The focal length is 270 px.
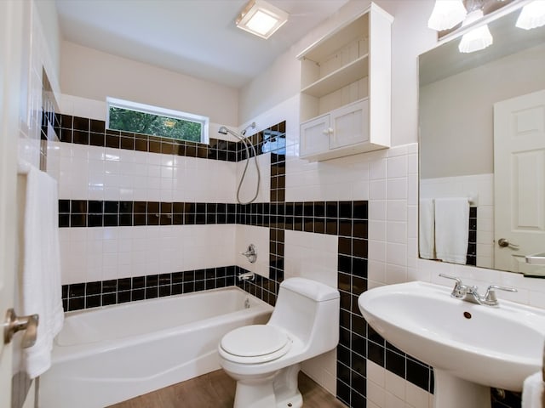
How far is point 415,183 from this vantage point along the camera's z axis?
136cm

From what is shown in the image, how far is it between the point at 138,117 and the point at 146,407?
226 centimetres

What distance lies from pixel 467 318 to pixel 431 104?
3.20 feet

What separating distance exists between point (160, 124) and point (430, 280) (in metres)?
2.53

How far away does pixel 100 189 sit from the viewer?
224 centimetres

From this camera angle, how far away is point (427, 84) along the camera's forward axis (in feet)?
4.41

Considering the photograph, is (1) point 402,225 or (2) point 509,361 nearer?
(2) point 509,361

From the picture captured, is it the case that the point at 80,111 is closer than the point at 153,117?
Yes

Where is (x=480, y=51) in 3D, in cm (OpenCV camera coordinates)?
(91, -66, 118)

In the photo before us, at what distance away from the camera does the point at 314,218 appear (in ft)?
6.31

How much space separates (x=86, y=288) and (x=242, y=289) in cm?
133

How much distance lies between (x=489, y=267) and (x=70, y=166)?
8.96 feet

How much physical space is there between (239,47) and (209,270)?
2.05m

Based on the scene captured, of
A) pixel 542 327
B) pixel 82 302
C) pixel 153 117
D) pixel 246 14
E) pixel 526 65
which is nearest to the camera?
pixel 542 327

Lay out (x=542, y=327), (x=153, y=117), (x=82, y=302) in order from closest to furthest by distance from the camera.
1. (x=542, y=327)
2. (x=82, y=302)
3. (x=153, y=117)

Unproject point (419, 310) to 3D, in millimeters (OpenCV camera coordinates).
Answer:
(645, 470, 1193)

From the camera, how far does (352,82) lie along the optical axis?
5.64ft

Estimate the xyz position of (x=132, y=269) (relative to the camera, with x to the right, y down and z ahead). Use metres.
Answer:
(-1.22, 0.57, 2.36)

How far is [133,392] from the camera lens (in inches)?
67.2

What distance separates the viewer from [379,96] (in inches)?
56.5

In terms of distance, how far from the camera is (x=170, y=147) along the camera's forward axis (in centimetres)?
254

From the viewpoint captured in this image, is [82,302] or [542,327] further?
[82,302]

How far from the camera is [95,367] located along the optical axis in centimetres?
160
